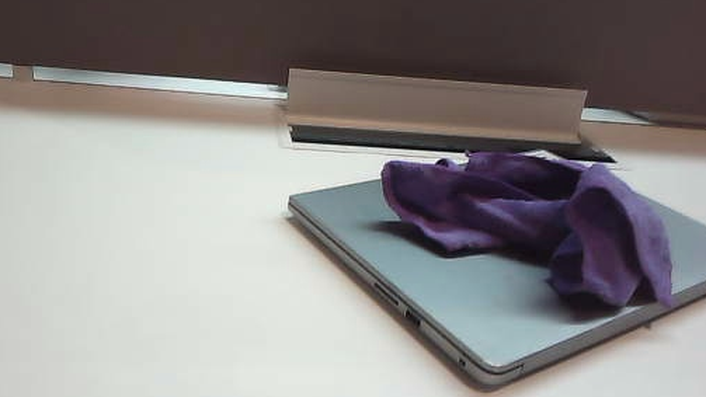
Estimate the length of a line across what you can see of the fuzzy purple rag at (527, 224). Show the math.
Actual size ≈ 19.7 cm
Edges: (392, 208), (667, 242)
Apparent size = √((667 − 392)² + (242 − 208)²) = 277 px
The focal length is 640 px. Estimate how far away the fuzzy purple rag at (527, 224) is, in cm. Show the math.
Distance = focal length × actual size / apparent size = 640 × 19.7 / 277 = 45.5 cm
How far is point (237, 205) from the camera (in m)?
0.547
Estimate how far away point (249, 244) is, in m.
0.492
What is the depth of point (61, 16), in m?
0.733
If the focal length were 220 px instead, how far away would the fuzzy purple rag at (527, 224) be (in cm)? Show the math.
Distance = focal length × actual size / apparent size = 220 × 19.7 / 277 = 15.6 cm
